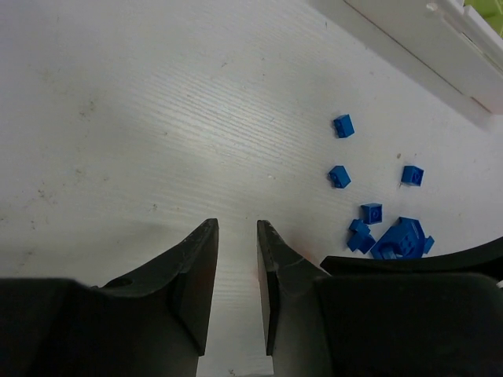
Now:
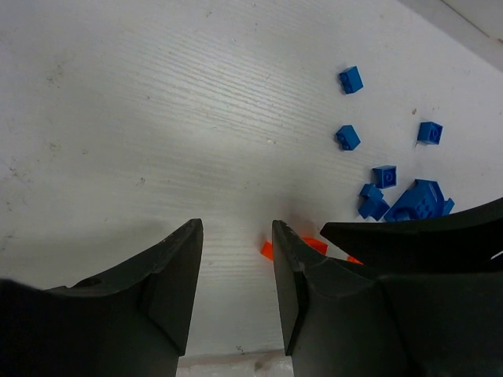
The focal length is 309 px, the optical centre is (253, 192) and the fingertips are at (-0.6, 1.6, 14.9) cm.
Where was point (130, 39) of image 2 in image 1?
[155, 83]
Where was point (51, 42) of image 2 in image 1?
[87, 82]
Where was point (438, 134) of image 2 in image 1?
[420, 177]
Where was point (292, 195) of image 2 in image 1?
[287, 226]
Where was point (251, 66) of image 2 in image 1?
[257, 110]
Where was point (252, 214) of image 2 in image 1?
[250, 243]
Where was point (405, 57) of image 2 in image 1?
[391, 108]
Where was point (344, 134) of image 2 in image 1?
[336, 173]
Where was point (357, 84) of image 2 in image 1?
[349, 130]
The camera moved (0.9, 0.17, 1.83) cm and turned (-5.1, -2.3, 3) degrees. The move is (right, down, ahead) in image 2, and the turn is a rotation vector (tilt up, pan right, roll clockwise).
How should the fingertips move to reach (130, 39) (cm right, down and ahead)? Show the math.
Same point in image 1: (155, 83)
Lens distortion: small
Corrected for the turn = (155, 83) rotated by (5.1, 2.3, -3) degrees = (159, 58)
Disparity in x = 159 − 130 = 29 px
Pixels from centre = 159 − 253 = -94 px
Depth = (focal length × move right − pixels from centre × move ahead) ÷ disparity = (309 × 0.9 − (-94) × 1.83) ÷ 29 = (278.1 − (-172.02)) ÷ 29 = 450.12 ÷ 29 = 15.5 cm
Right of the camera = (x − centre x) × depth ÷ focal length = (130 − 253) × 15.5 ÷ 309 = -6.2 cm
Down from the camera = (y − centre y) × depth ÷ focal length = (39 − 192) × 15.5 ÷ 309 = -7.7 cm
Offset = (right, down, depth) − fingertips = (-6.2, -7.7, 15.5) − (-0.6, 1.6, 14.9) = (-5.6, -9.3, 0.6) cm
Between the fingers? no
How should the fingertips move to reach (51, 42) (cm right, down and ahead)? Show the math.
Same point in image 1: (87, 82)
Lens distortion: small
Corrected for the turn = (87, 82) rotated by (5.1, 2.3, -3) degrees = (91, 61)
Disparity in x = 91 − 51 = 40 px
Pixels from centre = 91 − 253 = -162 px
Depth = (focal length × move right − pixels from centre × move ahead) ÷ disparity = (309 × 0.9 − (-162) × 1.83) ÷ 40 = (278.1 − (-296.46)) ÷ 40 = 574.56 ÷ 40 = 14.4 cm
Right of the camera ≈ -9.6 cm
Down from the camera ≈ -7.1 cm
Offset = (right, down, depth) − fingertips = (-9.6, -7.1, 14.4) − (-0.6, 1.6, 14.9) = (-9.0, -8.7, -0.5) cm
Between the fingers? no
